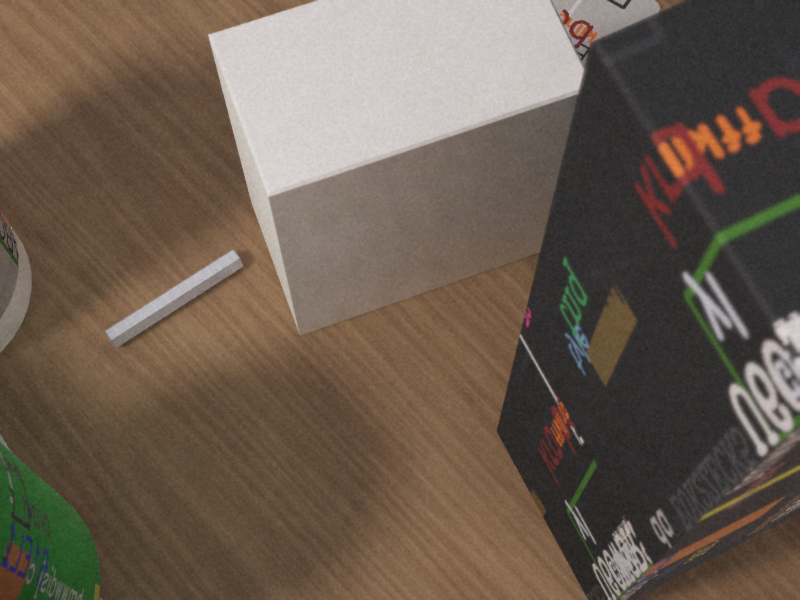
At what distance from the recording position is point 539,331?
0.290 meters

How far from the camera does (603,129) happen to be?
20.0 cm

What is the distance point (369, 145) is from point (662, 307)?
12.1 cm

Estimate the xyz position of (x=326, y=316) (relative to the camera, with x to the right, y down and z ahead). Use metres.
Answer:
(-0.022, 0.005, 0.394)

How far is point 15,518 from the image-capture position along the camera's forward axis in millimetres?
288

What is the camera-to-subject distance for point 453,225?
0.365 meters

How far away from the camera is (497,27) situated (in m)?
0.325

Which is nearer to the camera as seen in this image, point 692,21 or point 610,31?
point 692,21

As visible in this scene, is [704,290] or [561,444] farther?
[561,444]

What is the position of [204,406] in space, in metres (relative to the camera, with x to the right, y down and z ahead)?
(-0.060, 0.033, 0.393)

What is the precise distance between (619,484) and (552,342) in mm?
34

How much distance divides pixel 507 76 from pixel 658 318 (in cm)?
12.2

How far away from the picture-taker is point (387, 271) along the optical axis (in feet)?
1.242

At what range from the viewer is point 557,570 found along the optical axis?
0.374 meters

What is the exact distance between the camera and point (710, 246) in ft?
0.596

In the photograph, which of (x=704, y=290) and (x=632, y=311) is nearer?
(x=704, y=290)

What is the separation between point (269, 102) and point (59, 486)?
0.466 feet
